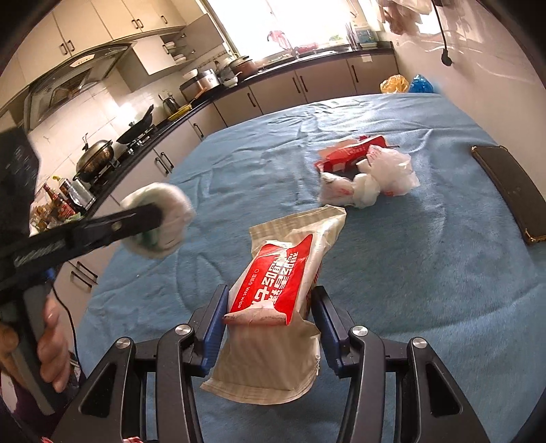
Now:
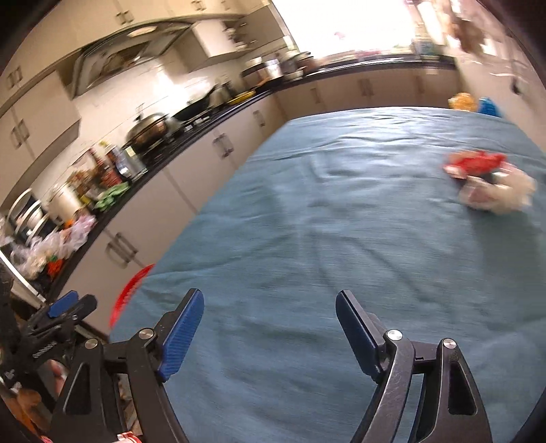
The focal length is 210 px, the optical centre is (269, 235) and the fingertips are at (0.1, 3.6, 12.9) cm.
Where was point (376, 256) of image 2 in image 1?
[215, 268]
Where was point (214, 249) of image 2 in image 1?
[127, 270]
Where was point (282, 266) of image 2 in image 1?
[159, 280]
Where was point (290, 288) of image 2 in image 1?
[161, 297]
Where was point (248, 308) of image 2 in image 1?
[139, 313]
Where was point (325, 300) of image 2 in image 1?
[176, 306]
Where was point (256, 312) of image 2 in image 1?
[142, 316]
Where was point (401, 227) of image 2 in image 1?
[243, 238]
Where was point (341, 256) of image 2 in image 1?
[192, 270]
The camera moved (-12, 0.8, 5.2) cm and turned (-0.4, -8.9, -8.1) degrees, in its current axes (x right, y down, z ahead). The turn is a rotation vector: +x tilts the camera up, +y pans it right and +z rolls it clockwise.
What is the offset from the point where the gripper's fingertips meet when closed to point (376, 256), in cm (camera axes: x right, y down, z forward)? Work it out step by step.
Match in image 1: (215, 268)
Lens distortion: too large to triangulate
Depth ~ 16.5 cm
Right of the camera ~ 9.3 cm
Down from the camera ~ 1.8 cm
From the fingertips = (right, down, depth) - fingertips = (9.3, 1.8, 16.5) - (0.1, 3.6, 12.9) = (9.2, -1.8, 3.6) cm
Would closing now pinch that exact spot? no
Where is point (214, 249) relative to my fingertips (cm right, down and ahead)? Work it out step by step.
Match in image 1: (127, 270)
Lens distortion: too large to triangulate
Depth ~ 26.1 cm
Right of the camera = (x - centre x) * depth / focal length = (214 - 269) * 26.1 / 210 = -6.8 cm
Down from the camera = (y - centre y) * depth / focal length = (249 - 235) * 26.1 / 210 = 1.7 cm
From the fingertips = (right, down, depth) - fingertips = (-6.8, 1.7, 26.1) - (0.1, 3.6, 12.9) = (-6.9, -1.9, 13.2) cm
Would closing now pinch that exact spot? no
